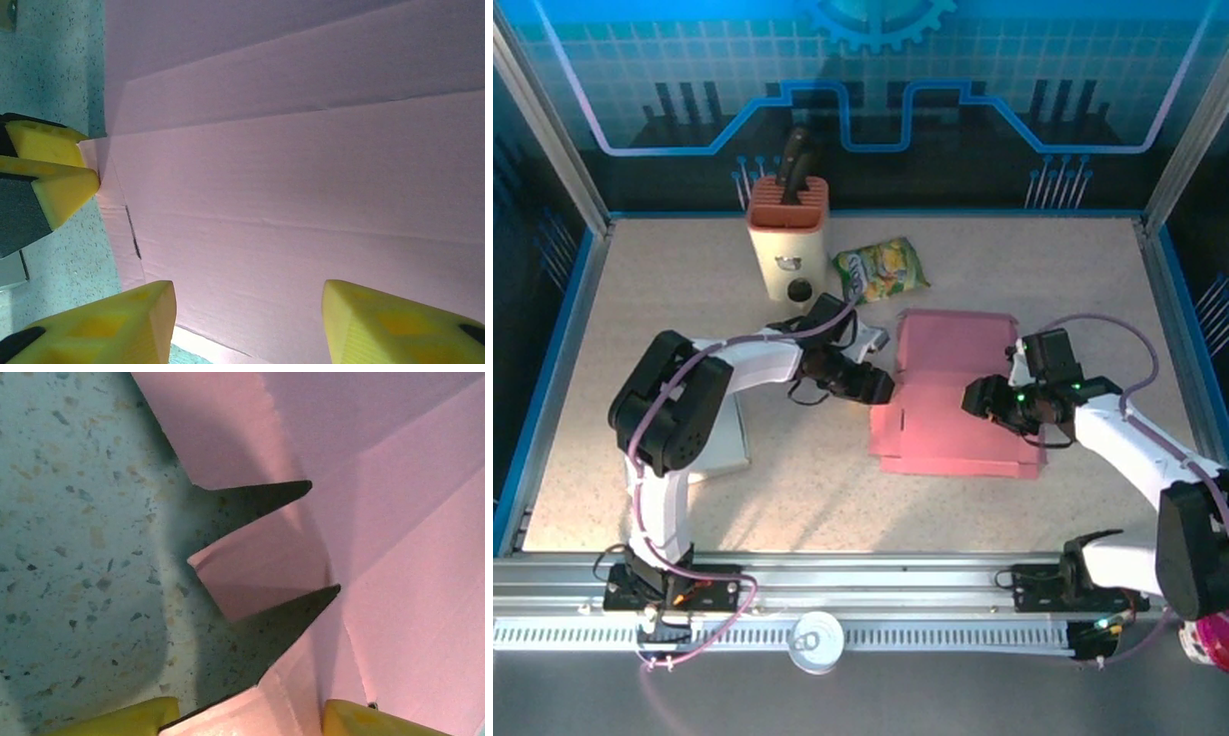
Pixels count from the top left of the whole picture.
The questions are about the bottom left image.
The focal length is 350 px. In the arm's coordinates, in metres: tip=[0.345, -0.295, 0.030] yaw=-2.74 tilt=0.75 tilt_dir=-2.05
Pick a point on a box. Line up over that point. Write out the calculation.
Box: at (410, 509)
Going straight down, the gripper lands at: (251, 718)
Gap right in the image: about 0.049 m
Gap up in the image: about 0.059 m
Image right, in the arm's axes = (cos(yaw), sin(yaw)) = (cos(-2.74), sin(-2.74)) = (-0.920, -0.391)
Image up, in the arm's axes = (-sin(yaw), cos(yaw)) = (0.391, -0.920)
Move = gap right * image right + gap up * image up = 0.049 * (-0.920, -0.391) + 0.059 * (0.391, -0.920) = (-0.022, -0.073) m
New position = tip + move = (0.345, -0.295) + (-0.022, -0.073) = (0.323, -0.368) m
Length of the move = sqrt((-0.022)^2 + (-0.073)^2) = 0.076 m
Already lined up (within 0.02 m)? 0.076 >= 0.02, so no
